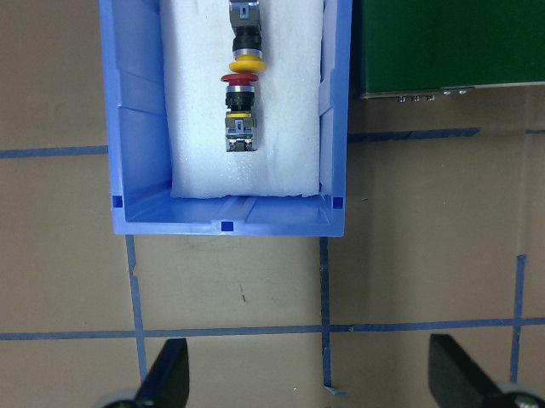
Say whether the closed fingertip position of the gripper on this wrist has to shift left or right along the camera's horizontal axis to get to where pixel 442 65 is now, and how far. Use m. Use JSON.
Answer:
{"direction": "right", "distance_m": 0.146}

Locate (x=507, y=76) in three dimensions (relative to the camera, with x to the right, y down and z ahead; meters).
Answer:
(0.220, -0.122, 0.371)

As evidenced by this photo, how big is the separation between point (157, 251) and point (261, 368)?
0.202 metres

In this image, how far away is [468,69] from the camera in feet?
1.222

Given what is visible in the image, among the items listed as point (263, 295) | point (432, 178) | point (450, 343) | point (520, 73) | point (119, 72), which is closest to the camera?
point (450, 343)

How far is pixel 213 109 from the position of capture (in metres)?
0.430

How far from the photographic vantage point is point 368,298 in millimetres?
492

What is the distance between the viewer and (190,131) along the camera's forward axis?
43.3 cm

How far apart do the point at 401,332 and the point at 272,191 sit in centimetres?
24.6

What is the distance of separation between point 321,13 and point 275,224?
0.230m

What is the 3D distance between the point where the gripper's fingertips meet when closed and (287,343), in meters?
0.366

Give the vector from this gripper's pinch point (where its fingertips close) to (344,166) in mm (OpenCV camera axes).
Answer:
(47, -91, 179)

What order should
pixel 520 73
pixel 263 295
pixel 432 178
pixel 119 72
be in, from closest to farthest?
pixel 119 72 < pixel 520 73 < pixel 432 178 < pixel 263 295

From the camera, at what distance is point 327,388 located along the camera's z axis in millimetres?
515

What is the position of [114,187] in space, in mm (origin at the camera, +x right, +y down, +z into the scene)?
(-140, -16, 344)

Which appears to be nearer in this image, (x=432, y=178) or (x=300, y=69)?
(x=300, y=69)

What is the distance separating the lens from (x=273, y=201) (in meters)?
0.437

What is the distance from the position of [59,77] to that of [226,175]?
9.00 inches

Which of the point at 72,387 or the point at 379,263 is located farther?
the point at 72,387

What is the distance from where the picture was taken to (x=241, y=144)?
0.400 m

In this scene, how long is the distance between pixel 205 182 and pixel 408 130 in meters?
0.239

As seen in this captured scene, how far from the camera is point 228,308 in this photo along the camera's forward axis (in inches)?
19.69

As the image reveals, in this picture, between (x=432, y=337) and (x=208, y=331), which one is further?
(x=208, y=331)

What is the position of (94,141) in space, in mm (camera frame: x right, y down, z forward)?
(-214, -76, 470)

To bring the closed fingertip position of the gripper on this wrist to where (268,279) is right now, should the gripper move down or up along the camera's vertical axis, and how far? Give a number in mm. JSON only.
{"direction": "down", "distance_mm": 35}

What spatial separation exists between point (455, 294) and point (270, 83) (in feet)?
1.108

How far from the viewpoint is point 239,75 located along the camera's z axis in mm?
391
